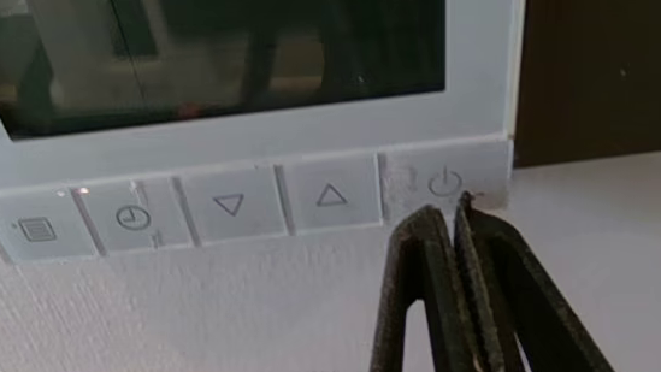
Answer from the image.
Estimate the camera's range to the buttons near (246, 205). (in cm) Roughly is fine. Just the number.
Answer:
13
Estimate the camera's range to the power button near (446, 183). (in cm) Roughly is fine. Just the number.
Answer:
12
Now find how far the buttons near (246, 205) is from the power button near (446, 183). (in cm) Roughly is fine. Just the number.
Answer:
3
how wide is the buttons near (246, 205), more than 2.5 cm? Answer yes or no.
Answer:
no
